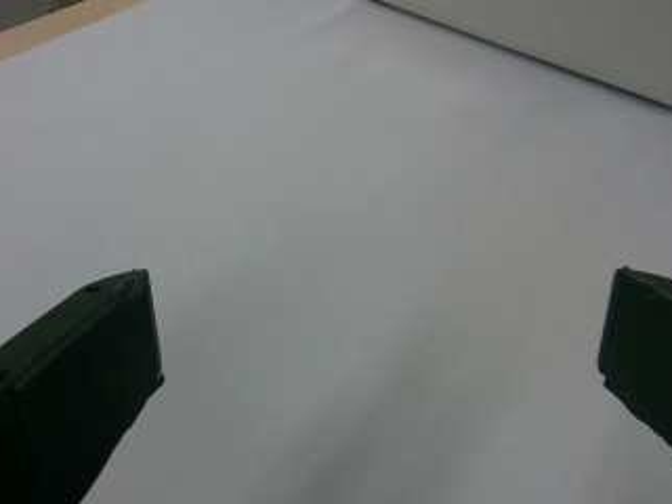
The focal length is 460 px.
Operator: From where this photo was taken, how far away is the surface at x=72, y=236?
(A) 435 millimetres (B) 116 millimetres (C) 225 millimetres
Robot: (C) 225 millimetres
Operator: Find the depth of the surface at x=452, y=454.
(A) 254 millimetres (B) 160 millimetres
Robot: (B) 160 millimetres
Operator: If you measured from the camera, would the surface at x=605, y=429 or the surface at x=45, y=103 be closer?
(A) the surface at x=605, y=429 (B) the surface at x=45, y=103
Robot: (A) the surface at x=605, y=429
